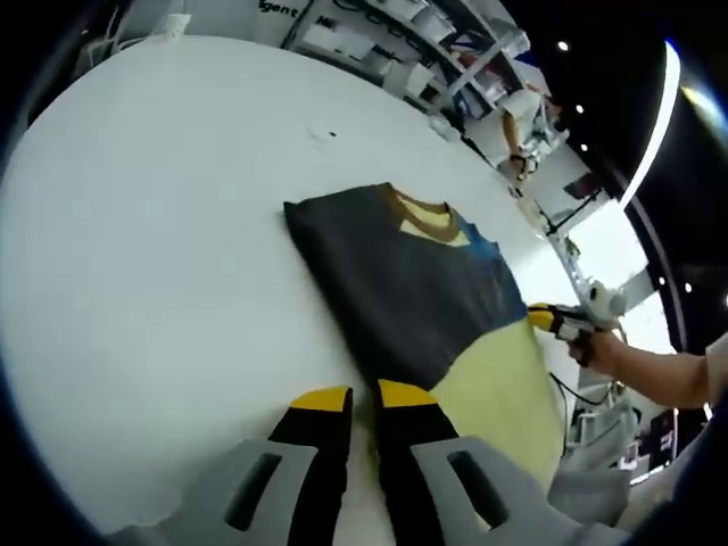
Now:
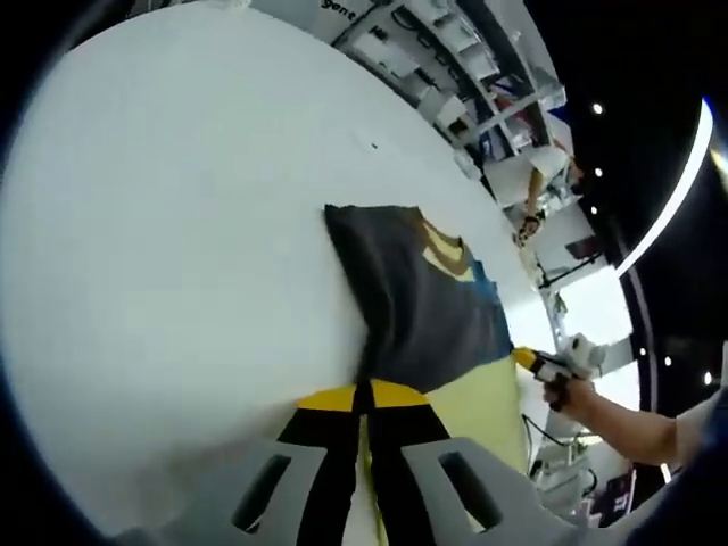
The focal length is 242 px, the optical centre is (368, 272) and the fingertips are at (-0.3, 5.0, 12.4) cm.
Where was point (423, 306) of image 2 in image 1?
[410, 285]
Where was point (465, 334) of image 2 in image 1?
[469, 302]
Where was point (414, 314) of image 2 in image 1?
[399, 296]
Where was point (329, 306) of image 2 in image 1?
[301, 306]
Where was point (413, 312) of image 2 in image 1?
[398, 294]
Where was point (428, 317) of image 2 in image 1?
[420, 294]
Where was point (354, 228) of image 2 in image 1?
[313, 220]
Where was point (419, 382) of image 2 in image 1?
[425, 370]
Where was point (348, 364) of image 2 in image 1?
[340, 358]
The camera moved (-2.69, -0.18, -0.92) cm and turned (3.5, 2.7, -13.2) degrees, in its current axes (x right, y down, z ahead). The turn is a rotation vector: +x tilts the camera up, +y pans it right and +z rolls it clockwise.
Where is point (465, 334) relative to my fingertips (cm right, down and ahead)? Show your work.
Same point in image 1: (469, 302)
Lens distortion: too large to triangulate
Estimated depth ≈ 23.7 cm
Right of the camera ≈ 10.4 cm
Down from the camera ≈ 6.7 cm
From the fingertips = (right, down, depth) − fingertips = (10.4, 6.7, 23.7) − (-0.3, 5.0, 12.4) = (10.7, 1.7, 11.3) cm
Would the fingertips close on that exact spot? no
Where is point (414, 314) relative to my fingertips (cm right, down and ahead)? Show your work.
Same point in image 1: (399, 296)
Lens distortion: small
With the camera's turn undone = (399, 296) rotated by (-3.5, -2.7, 13.2) degrees = (380, 316)
Parallax in x = 380 − 414 = -34 px
Pixels from centre = 380 − 368 = 12 px
Depth = (focal length × move right − pixels from centre × move ahead) ÷ parallax = (242 × (-2.69) − 12 × (-0.92)) ÷ (-34) = (-650.98 − (-11.04)) ÷ (-34) = -639.94 ÷ (-34) = 18.8 cm
Right of the camera = (x − centre x) × depth ÷ focal length = (414 − 368) × 18.8 ÷ 242 = 3.6 cm
Down from the camera = (y − centre y) × depth ÷ focal length = (314 − 272) × 18.8 ÷ 242 = 3.3 cm
From the fingertips = (right, down, depth) − fingertips = (3.6, 3.3, 18.8) − (-0.3, 5.0, 12.4) = (3.9, -1.7, 6.4) cm
Would the fingertips close on that exact spot? no
